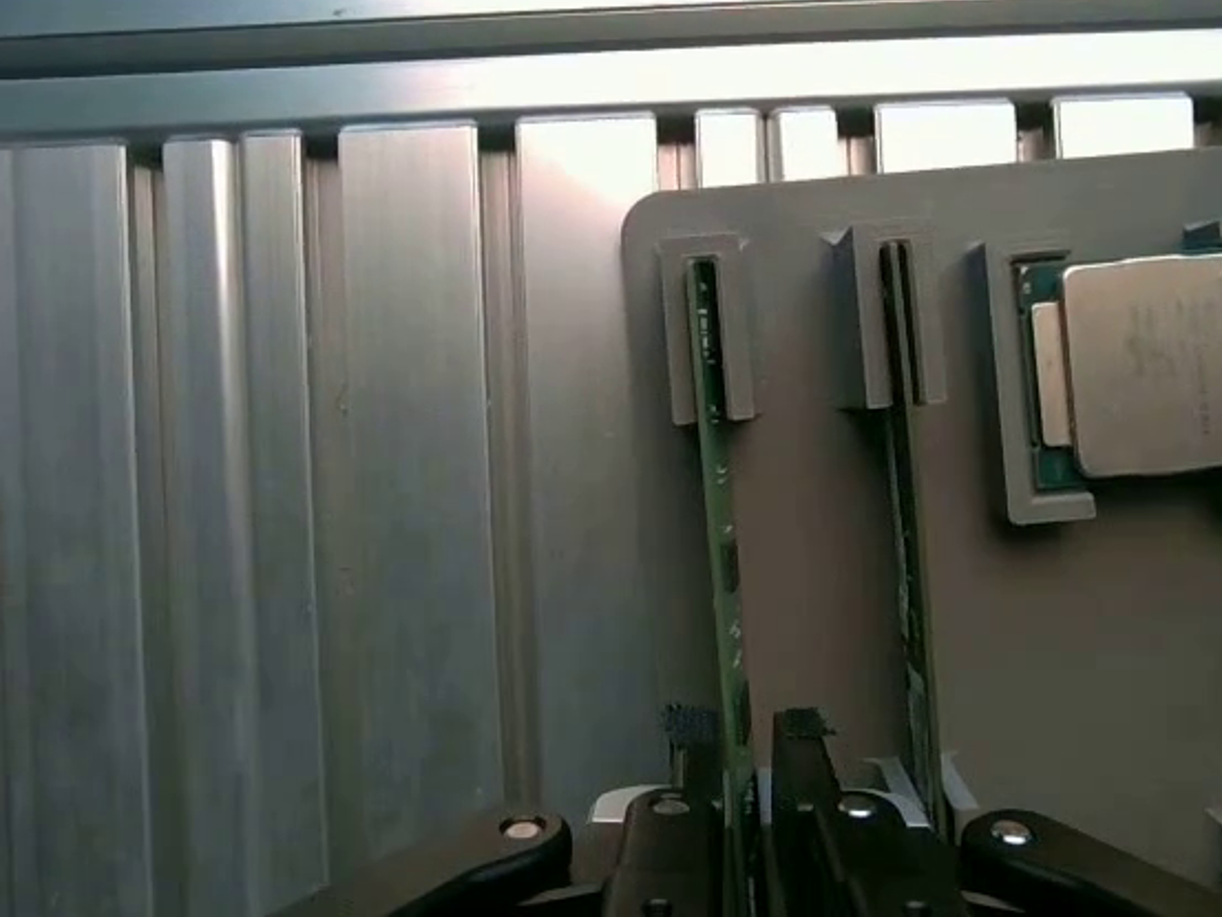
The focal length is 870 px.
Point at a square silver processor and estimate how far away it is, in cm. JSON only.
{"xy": [1161, 330], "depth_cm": 17.0}
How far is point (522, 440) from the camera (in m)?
0.19
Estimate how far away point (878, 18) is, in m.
0.20
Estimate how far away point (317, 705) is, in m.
0.19
